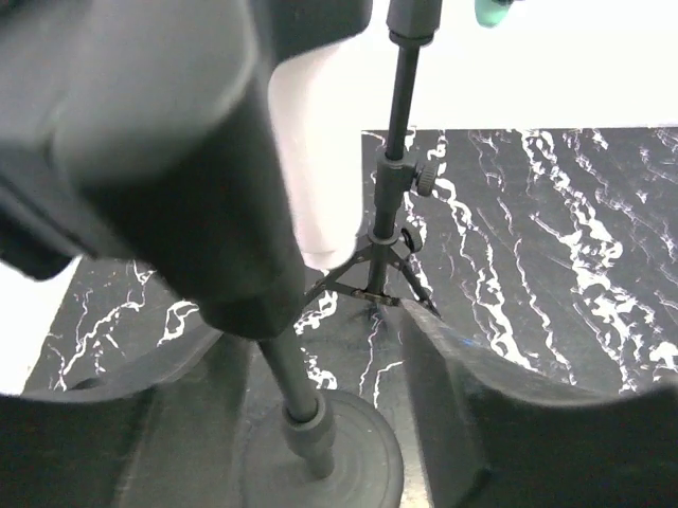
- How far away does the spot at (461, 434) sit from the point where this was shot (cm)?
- The depth of the spot at (461, 434) is 8.4 cm.
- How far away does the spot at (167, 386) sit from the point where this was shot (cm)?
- The depth of the spot at (167, 386) is 7.3 cm.
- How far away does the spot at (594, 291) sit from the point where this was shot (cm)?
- The depth of the spot at (594, 291) is 37.8 cm.
